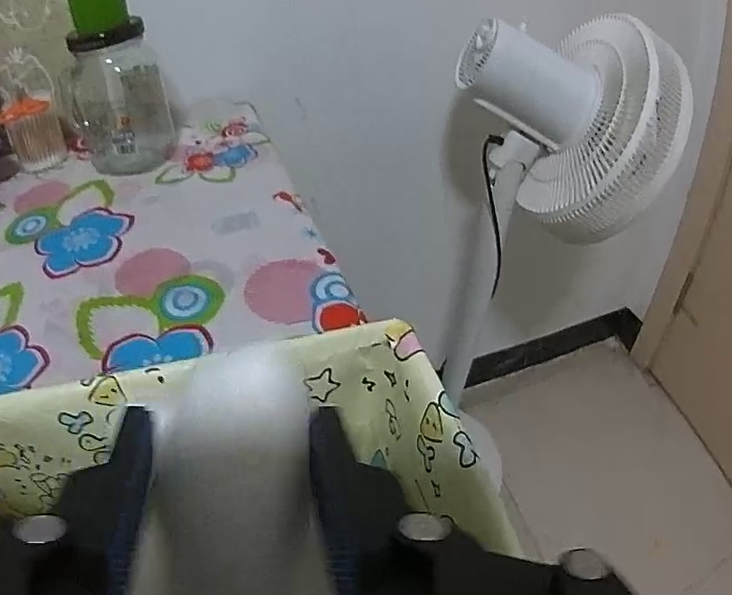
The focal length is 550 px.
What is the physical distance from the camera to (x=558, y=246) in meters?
1.033

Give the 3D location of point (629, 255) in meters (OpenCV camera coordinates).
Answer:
(0.597, -0.087, 1.133)

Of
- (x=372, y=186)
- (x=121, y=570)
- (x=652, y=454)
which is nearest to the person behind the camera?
(x=121, y=570)

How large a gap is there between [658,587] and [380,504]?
1.114 meters

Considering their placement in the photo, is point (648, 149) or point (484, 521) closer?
point (484, 521)

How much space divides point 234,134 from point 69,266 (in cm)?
23.3

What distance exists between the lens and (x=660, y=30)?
0.767 metres

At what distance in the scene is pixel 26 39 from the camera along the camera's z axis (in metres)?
0.466

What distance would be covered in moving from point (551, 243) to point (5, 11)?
954 millimetres

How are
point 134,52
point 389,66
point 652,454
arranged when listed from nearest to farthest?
point 134,52 < point 389,66 < point 652,454

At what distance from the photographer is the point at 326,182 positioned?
72.9 centimetres

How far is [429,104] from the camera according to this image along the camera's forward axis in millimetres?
714

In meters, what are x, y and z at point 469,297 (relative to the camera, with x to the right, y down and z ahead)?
(0.184, 0.001, 0.967)

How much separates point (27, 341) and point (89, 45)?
0.259 m

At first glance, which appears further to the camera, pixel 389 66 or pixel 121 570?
pixel 389 66

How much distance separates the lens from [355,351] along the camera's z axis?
189 millimetres

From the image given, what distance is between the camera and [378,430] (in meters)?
0.209

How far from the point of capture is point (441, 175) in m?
0.796

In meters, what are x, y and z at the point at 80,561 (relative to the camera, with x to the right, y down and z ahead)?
(-0.041, 0.041, 0.068)

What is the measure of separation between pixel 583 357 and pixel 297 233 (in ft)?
3.605

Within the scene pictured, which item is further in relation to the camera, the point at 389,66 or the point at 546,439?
the point at 546,439

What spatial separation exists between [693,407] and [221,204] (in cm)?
118.8

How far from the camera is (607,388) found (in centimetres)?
123.3
